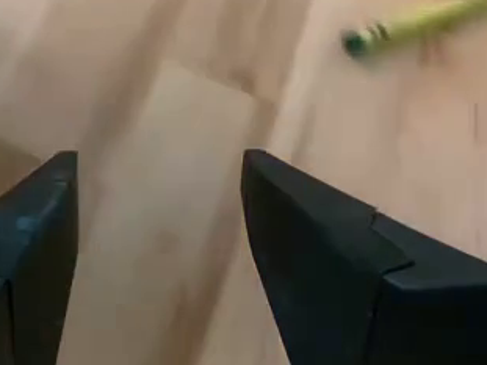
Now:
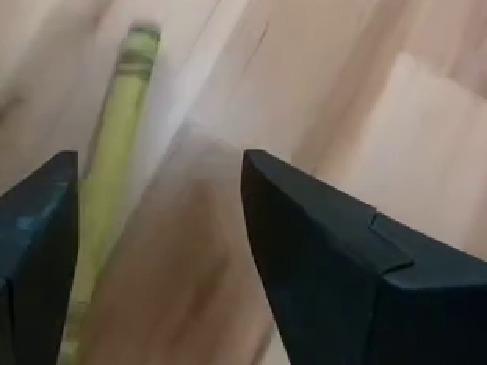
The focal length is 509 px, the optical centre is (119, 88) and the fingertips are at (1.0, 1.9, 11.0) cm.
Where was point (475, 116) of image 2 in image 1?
[226, 102]
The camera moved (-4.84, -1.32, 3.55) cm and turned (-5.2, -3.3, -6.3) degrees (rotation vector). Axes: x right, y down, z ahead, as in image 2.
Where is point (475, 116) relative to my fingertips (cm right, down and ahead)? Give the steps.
Match in image 1: (226, 102)
Lens distortion: small
Corrected for the turn = (226, 102) rotated by (5.2, 3.3, 6.3) degrees = (257, 69)
Disparity in x = 257 - 475 = -218 px
Pixels from centre = 257 - 119 = 138 px
Depth = (focal length * move right - pixels from centre * move ahead) / disparity = (509 * (-4.84) - 138 * 3.55) / (-218) = (-2463.56 - 489.9) / (-218) = -2953.46 / (-218) = 13.5 cm
Right of the camera ~ 9.6 cm
Down from the camera ~ 0.7 cm
From the fingertips = (right, down, depth) - fingertips = (9.6, 0.7, 13.5) - (1.0, 1.9, 11.0) = (8.6, -1.2, 2.5) cm
Is that point where the fingertips would close? no
